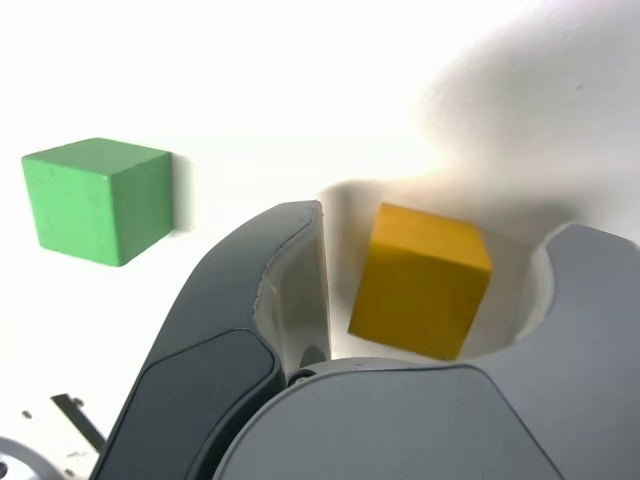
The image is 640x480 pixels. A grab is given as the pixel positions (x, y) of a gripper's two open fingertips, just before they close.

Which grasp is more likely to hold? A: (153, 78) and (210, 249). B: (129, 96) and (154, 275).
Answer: B

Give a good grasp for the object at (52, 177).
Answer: [[134, 264], [137, 108]]

